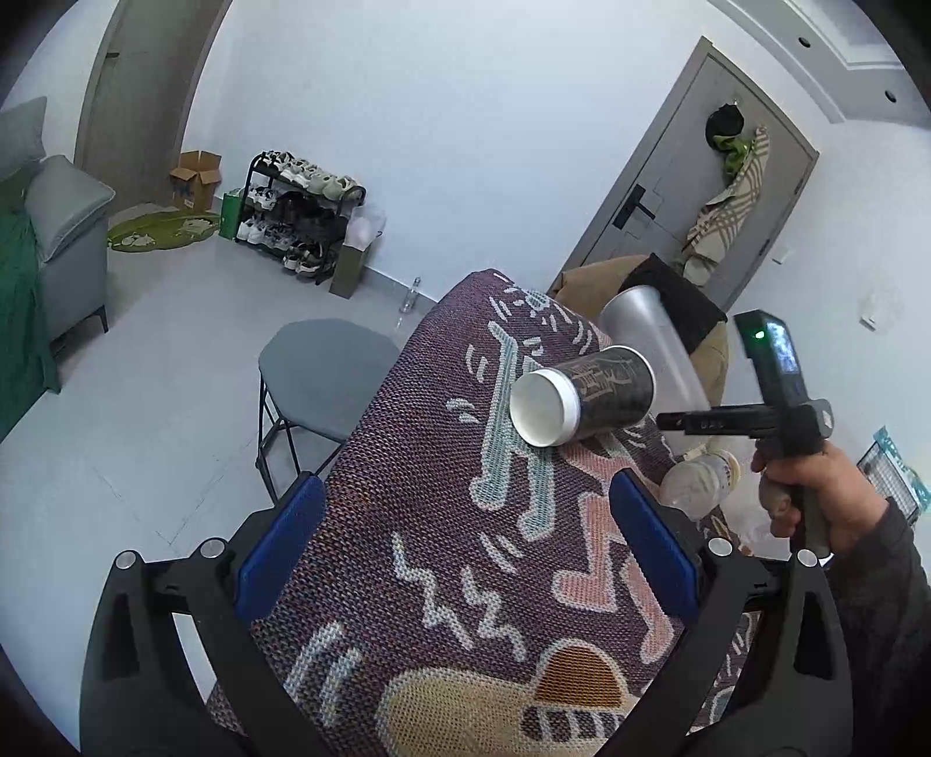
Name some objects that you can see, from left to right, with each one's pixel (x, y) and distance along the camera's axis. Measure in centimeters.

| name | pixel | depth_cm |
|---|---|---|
| cardboard box | [194, 181] | 147.4 |
| shoe | [257, 235] | 155.9 |
| shoe | [267, 199] | 146.3 |
| shoe | [287, 240] | 158.1 |
| shoe | [289, 172] | 136.6 |
| shoe | [316, 183] | 138.5 |
| gray stool | [319, 377] | 71.2 |
| black shoe rack | [320, 222] | 150.3 |
| shoe | [334, 190] | 139.4 |
| black paper cup | [613, 388] | 28.6 |
| clear plastic bottle | [695, 487] | 28.0 |

